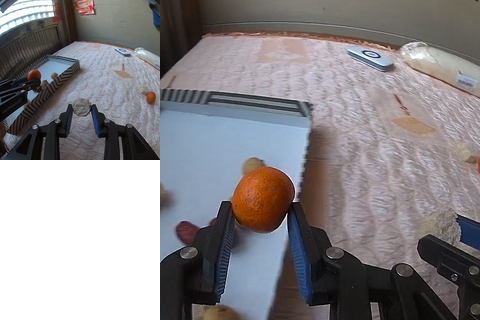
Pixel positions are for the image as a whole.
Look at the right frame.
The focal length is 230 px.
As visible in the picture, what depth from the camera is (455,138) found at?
32.9 centimetres

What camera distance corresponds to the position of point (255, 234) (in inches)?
7.04

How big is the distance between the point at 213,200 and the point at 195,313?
105mm

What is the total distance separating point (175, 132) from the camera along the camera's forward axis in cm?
24.2

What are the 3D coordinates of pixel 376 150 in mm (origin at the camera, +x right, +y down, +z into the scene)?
(68, -10, 277)

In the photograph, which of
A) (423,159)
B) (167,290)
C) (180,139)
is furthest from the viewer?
(423,159)

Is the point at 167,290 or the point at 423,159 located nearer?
the point at 167,290

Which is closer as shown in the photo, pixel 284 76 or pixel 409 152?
pixel 409 152

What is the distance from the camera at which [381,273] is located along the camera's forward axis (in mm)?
79

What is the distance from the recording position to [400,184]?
245 millimetres

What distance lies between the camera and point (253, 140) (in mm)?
253

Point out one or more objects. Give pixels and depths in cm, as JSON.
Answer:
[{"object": "bedspread", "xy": [377, 141], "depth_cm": 28.9}, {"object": "tangerine", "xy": [264, 198], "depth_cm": 10.2}]

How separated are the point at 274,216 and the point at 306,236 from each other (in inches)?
0.80

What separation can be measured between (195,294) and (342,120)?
0.896ft

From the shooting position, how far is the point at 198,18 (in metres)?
0.59

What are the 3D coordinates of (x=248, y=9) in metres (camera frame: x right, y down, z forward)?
(-0.203, -0.493, 0.622)

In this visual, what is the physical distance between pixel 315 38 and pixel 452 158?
1.418 feet

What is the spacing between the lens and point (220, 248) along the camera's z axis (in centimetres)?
7.8
